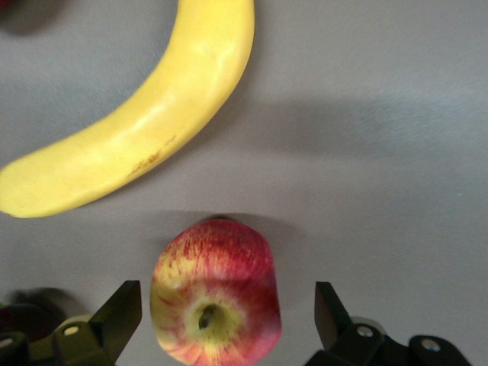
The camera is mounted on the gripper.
<question>An instruction says 'move ___ from the banana to reach the apple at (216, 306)' in the camera's view. Which word would make it wrong, right or left?</question>
<answer>Left.</answer>
<question>Which direction would be a mistaken instruction for sliding from the apple over to the banana in this image, left or right?</question>
<answer>Right.</answer>
<question>Going from the top of the image toward the bottom, which do you get to later: the banana or the apple?</question>
<answer>The apple.</answer>
